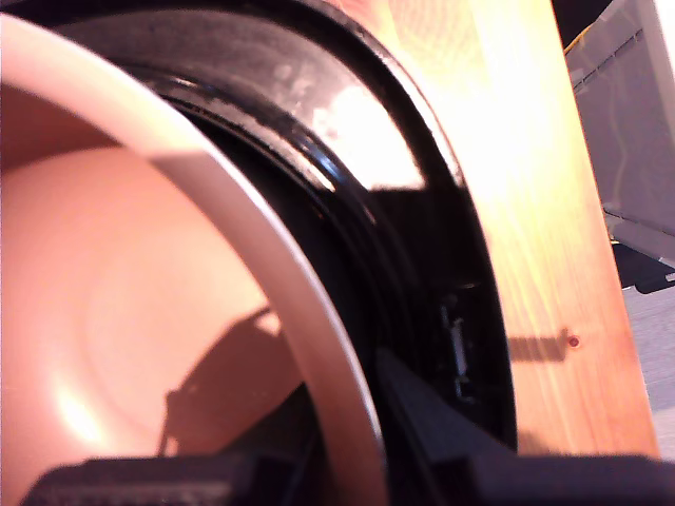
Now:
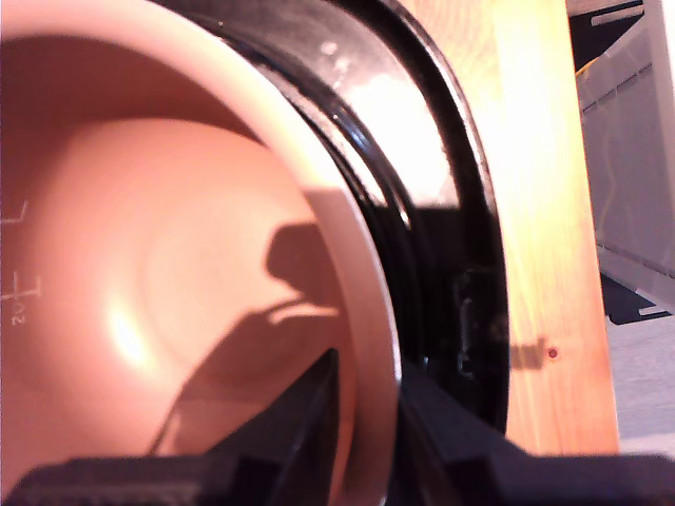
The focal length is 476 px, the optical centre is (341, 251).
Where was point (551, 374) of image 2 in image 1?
[574, 364]
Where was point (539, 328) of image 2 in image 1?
[556, 318]
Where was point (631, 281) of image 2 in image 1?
[653, 251]
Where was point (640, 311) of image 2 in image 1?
[667, 277]
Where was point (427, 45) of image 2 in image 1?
[384, 57]
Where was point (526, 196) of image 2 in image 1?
[527, 183]
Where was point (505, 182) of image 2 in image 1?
[503, 172]
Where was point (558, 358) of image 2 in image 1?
[580, 347]
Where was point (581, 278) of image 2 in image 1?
[595, 261]
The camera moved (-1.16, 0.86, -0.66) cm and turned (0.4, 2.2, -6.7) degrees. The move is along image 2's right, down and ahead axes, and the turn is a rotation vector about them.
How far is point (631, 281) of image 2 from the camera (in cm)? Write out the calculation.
Match in image 1: (653, 251)
Lens distortion: small
Without the rotation = (653, 251) rotated by (-0.4, -2.2, 6.7) degrees = (625, 289)
Shift in y = 289 − 281 = 8 px, too small to triangulate
Depth ≈ 60.4 cm
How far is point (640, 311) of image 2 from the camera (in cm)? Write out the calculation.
Match in image 1: (667, 277)
Lens distortion: small
Without the rotation = (667, 277) rotated by (-0.4, -2.2, 6.7) degrees = (636, 316)
Shift in y = 316 − 311 = 5 px, too small to triangulate
Depth ≈ 83.9 cm
